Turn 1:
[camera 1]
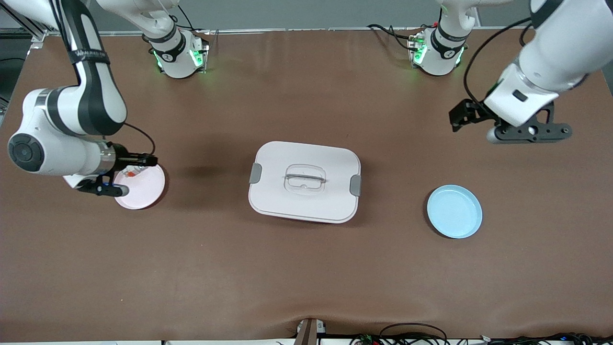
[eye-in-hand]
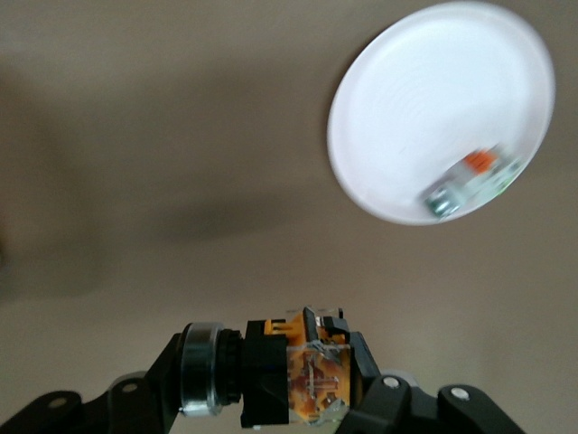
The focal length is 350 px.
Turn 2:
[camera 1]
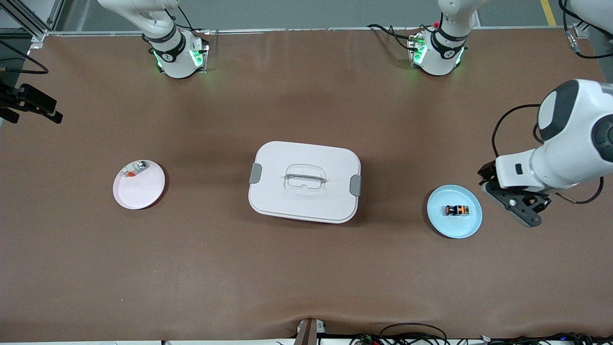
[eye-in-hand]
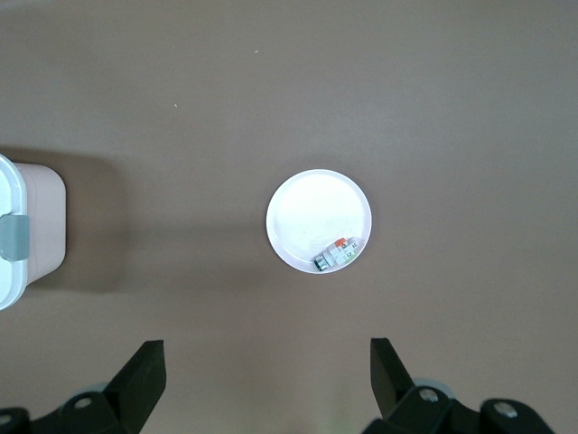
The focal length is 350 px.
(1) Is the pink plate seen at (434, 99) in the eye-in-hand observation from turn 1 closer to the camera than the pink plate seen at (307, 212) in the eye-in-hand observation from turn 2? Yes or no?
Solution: Yes.
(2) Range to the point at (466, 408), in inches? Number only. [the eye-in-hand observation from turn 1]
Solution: 3.8
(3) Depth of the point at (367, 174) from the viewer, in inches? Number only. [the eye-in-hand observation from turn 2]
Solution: 24.4
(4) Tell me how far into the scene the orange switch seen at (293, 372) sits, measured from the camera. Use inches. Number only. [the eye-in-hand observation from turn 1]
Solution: 5.1
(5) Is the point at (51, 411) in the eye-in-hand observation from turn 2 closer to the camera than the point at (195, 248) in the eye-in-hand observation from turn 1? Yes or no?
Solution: No.
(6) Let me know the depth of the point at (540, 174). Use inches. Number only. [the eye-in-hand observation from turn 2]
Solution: 24.1
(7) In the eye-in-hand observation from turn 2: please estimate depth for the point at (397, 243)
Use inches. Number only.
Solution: 25.0
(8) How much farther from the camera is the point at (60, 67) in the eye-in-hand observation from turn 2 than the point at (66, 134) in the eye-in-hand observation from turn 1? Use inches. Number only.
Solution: 11.0
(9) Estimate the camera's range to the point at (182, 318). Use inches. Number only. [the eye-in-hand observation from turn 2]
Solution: 26.0
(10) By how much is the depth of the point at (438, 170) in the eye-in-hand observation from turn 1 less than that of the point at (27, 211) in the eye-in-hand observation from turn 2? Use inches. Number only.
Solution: 6.8
